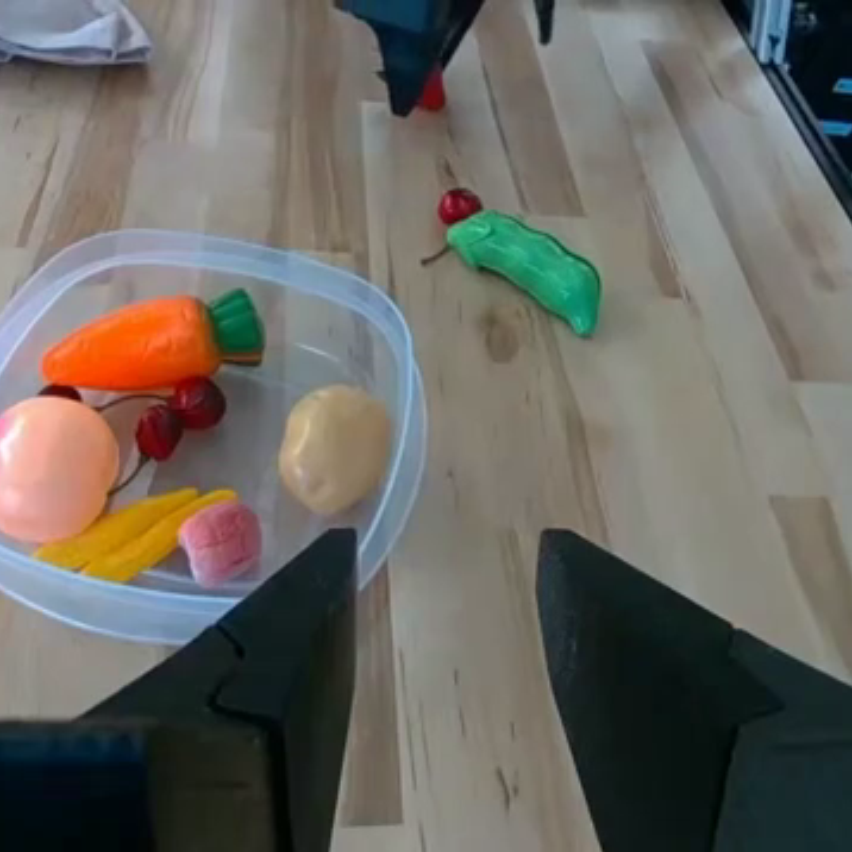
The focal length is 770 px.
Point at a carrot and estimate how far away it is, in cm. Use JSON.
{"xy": [160, 343], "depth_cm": 31.8}
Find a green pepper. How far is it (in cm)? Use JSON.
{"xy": [505, 248], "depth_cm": 41.3}
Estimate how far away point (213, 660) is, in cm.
6.7
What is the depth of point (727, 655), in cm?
6.9
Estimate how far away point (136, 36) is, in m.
0.493
